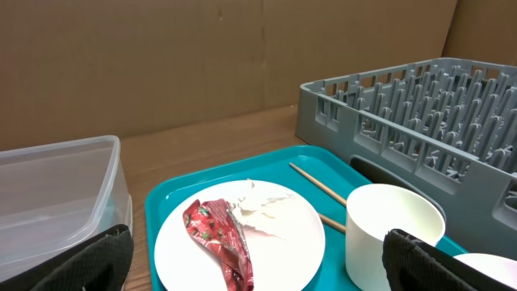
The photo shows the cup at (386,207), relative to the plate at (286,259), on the right.
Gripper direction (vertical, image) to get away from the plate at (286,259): up.
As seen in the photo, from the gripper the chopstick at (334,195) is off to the right.
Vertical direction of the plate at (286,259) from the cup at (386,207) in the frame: down
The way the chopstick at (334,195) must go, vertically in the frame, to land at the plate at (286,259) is down.
